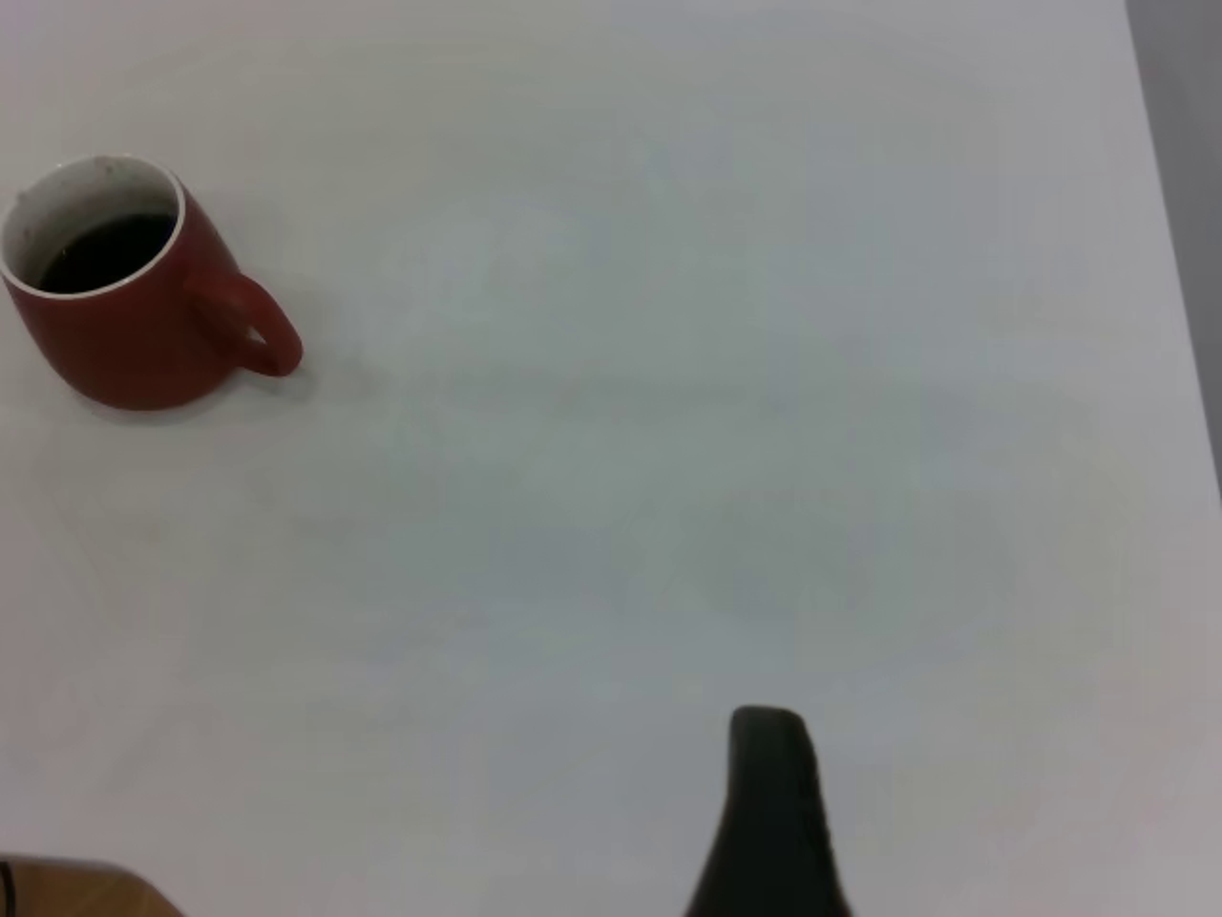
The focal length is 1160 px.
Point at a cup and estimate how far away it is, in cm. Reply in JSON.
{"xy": [125, 325], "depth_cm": 51.1}
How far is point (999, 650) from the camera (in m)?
0.500
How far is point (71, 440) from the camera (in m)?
0.547
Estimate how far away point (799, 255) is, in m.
0.604
